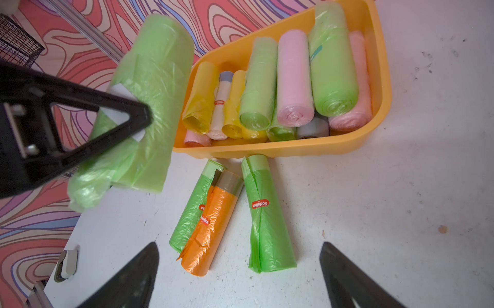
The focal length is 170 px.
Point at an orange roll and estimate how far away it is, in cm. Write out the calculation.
Pixel: (198, 253)
Edges: (200, 217), (225, 230)
Span in the image = sqrt((225 - 200)^2 + (230 - 217)^2) = 28 px
Real span ≈ 4.3 cm
Distance from the camera = focal length * real span / span in the image = 170 * 4.3 / 28 = 26.1 cm
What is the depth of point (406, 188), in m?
0.202
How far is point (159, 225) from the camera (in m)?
0.366
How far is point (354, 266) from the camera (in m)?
0.074
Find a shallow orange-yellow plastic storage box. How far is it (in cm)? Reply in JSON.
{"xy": [230, 57], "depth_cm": 40.3}
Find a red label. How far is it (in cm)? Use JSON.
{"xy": [259, 203], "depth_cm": 23.6}
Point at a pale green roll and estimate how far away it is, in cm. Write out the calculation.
Pixel: (258, 96)
Edges: (254, 130), (265, 37)
Span in the image = sqrt((265 - 254)^2 + (130 - 37)^2) = 94 px
Real span ≈ 14.5 cm
Distance from the camera = focal length * real span / span in the image = 170 * 14.5 / 94 = 26.2 cm
